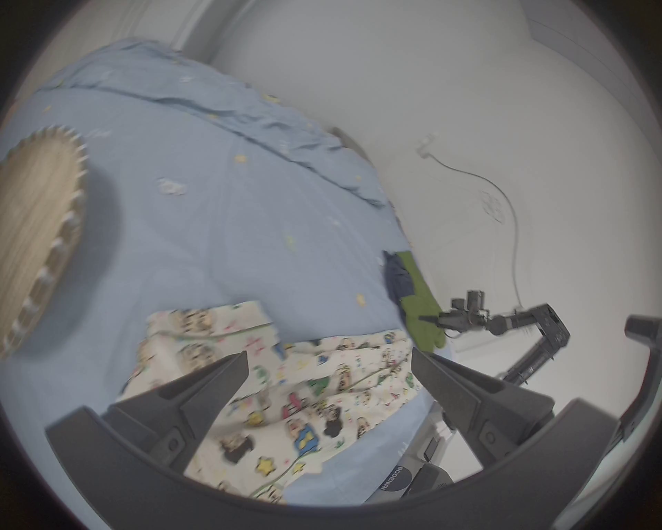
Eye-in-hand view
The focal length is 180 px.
[request] Find the distance between the point at (449, 233) and the camera.
[reply] ~937mm
[request] Depth reading at the point at (324, 411)?
[reply] ~200mm
[request] Can you tell if the point at (251, 419) is more than 300mm away from the camera? Return a boolean.
[reply] false
[request] The point at (347, 101) or the point at (434, 260): which one is farther away from the camera?
[reply] the point at (347, 101)
[request] What's the camera depth reading for the point at (257, 324)?
[reply] ~235mm
